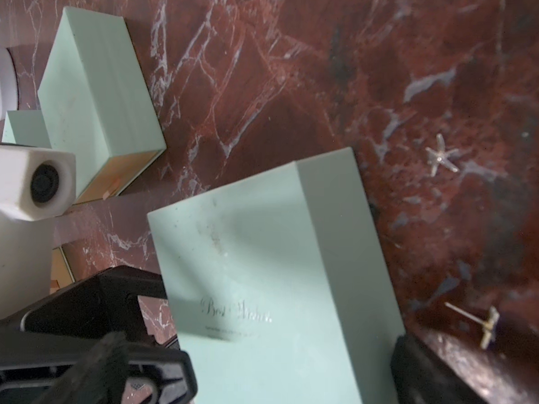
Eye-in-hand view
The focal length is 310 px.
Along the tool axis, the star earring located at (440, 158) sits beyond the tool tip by 2.3cm.
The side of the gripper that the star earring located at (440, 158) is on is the right.
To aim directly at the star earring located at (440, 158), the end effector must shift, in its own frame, up.
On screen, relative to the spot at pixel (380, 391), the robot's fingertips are higher.
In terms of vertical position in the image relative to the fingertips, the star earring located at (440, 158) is further up.
